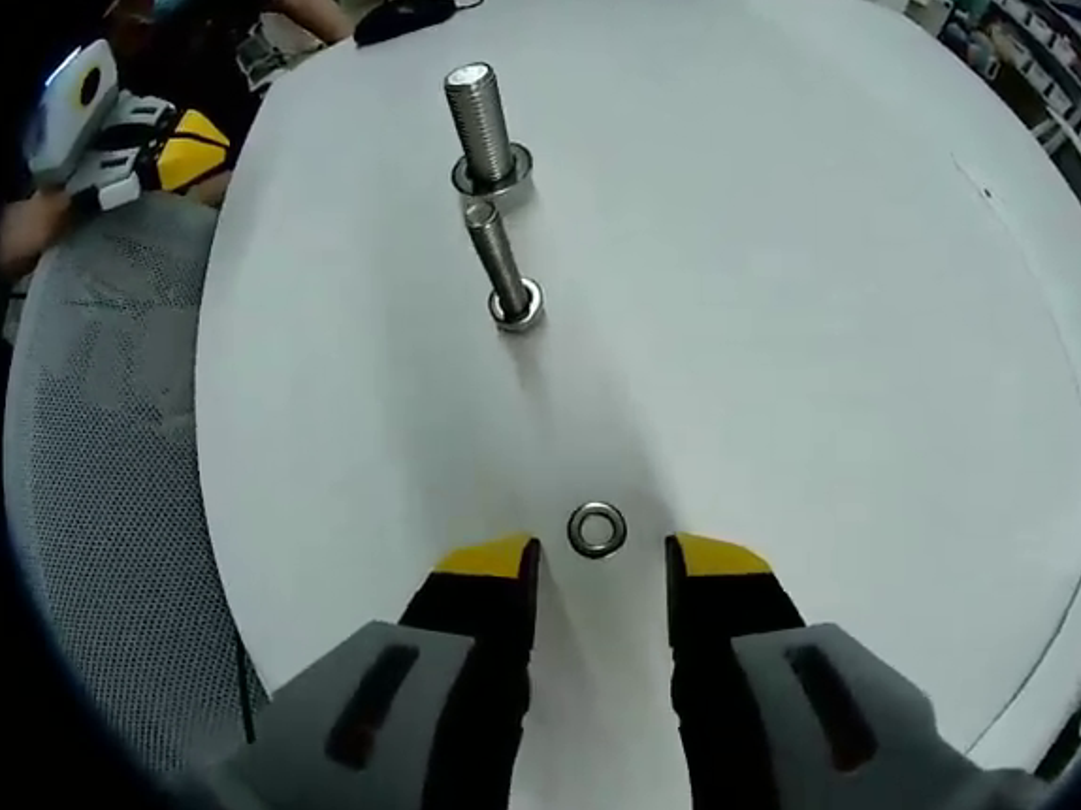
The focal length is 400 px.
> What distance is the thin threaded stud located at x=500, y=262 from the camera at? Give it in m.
about 0.106 meters
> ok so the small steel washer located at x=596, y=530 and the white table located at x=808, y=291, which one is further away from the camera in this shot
the white table
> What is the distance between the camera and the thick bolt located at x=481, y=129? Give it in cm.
about 12.6 centimeters
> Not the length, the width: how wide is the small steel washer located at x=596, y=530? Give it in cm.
about 1.9 centimeters
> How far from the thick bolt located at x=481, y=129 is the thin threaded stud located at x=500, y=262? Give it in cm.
about 6.4 centimeters
